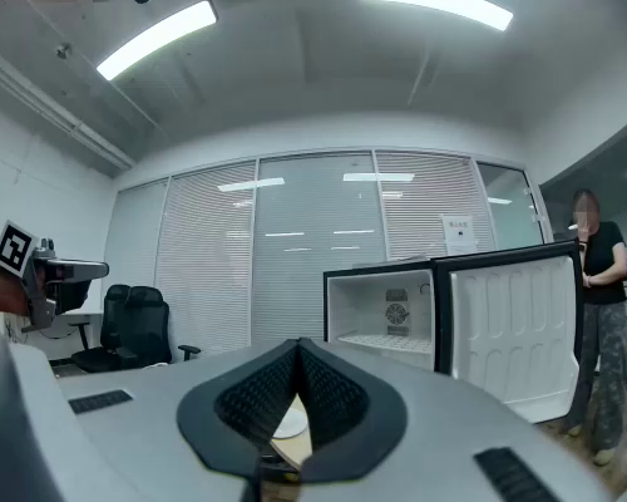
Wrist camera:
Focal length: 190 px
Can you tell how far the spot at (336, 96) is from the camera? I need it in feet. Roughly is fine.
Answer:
I'd estimate 6 feet.
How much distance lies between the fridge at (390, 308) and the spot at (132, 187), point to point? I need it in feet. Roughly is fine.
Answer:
My estimate is 11 feet.
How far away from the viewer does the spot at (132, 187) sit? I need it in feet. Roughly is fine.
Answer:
The camera is 6 feet from the spot at (132, 187).
